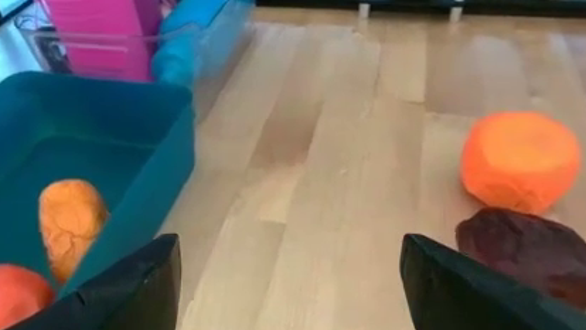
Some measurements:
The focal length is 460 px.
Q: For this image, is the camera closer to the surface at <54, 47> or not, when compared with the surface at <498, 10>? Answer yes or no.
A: Yes
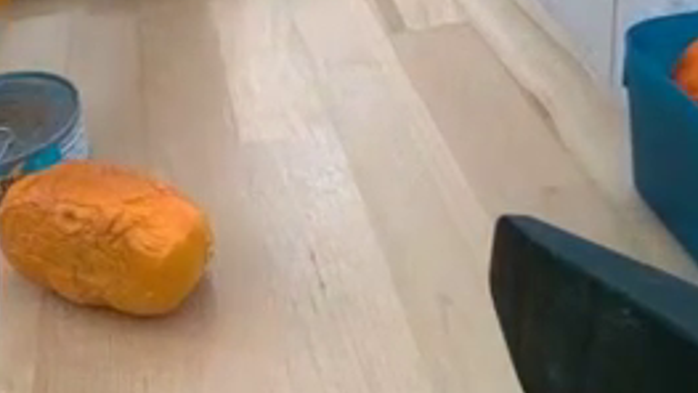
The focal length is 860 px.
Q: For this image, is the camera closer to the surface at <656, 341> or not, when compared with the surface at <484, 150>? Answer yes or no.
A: Yes
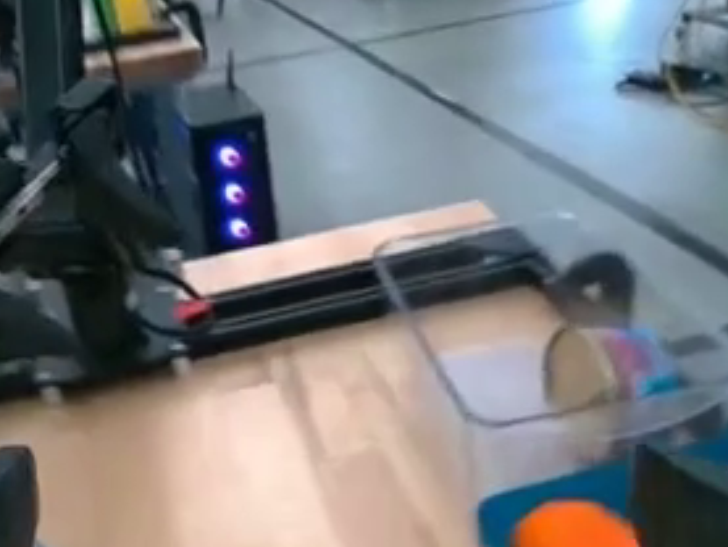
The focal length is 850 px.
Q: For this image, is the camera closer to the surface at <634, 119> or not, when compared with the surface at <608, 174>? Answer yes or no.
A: No
